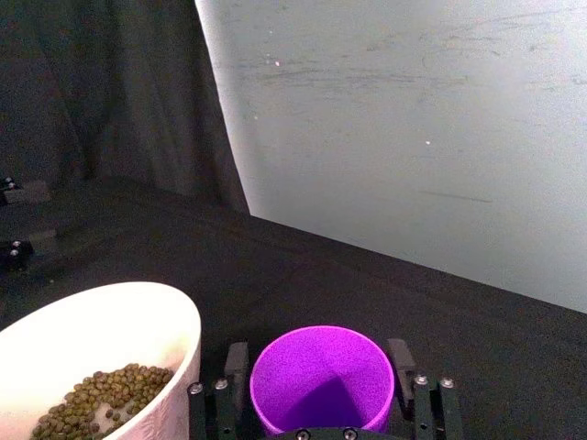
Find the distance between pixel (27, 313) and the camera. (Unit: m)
Roughly 0.380 metres.
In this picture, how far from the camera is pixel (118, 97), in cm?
Somewhere near 78.3 centimetres.
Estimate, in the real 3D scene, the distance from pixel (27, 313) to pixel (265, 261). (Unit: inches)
About 10.1 inches, straight-line.
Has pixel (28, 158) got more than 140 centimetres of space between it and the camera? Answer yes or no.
No.
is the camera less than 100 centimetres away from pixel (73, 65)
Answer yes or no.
Yes.
